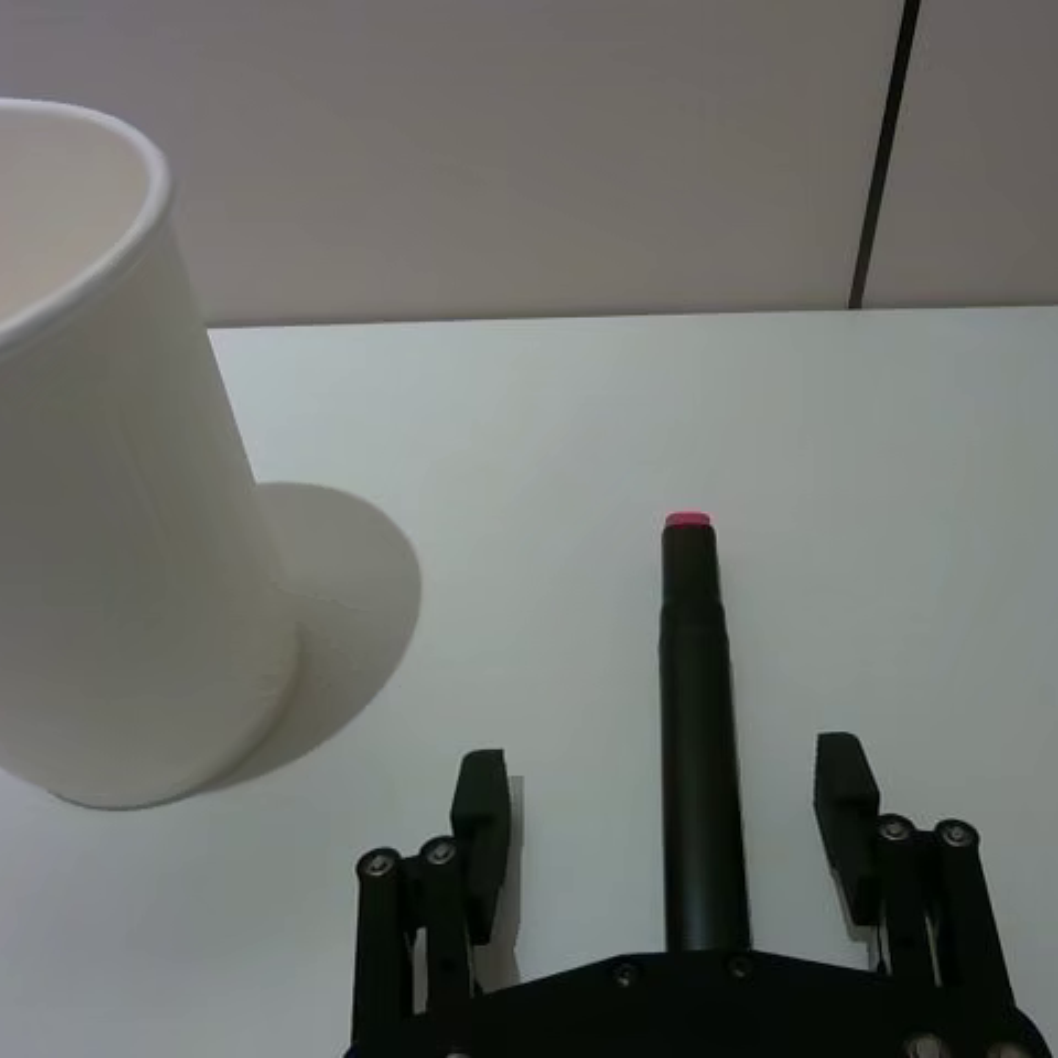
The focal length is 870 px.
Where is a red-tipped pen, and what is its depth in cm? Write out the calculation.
Pixel: (693, 640)
Edge pixels: (661, 735), (734, 731)
Apparent size = √((734 - 661)² + (735 - 731)²) = 73 px
True size ≈ 1.5 cm
Distance from the camera = focal length · true size / apparent size = 870 · 1.5 / 73 = 17.9 cm
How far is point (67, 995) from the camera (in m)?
0.162
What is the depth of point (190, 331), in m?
0.142
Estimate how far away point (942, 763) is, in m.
0.191
